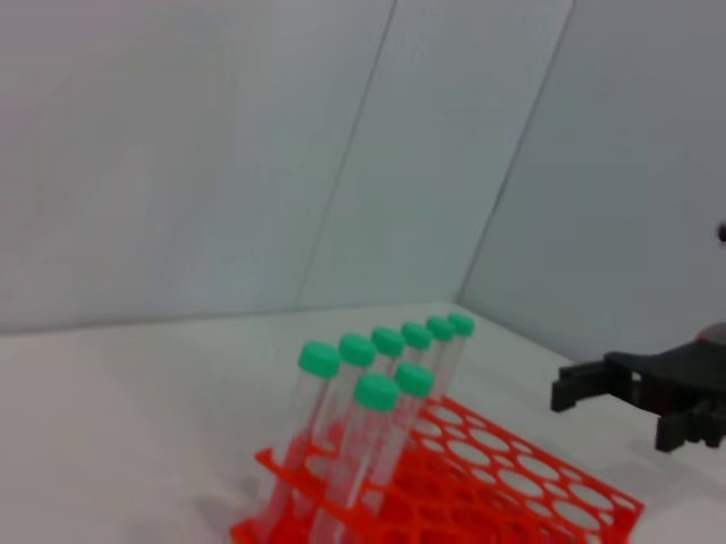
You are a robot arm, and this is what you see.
What's the camera-distance offset of point [494, 308] beyond point [103, 209]? Answer in inches. A rough figure will do.
=> 19 inches
What's the z-distance of the tubes seen at [374, 397] from the camera? Answer in inches. A rough figure will do.
=> 13 inches
Kindly provide the distance between point [583, 37] and the tubes seen at [374, 397]. Answer in inches. A rough figure will do.
=> 30 inches
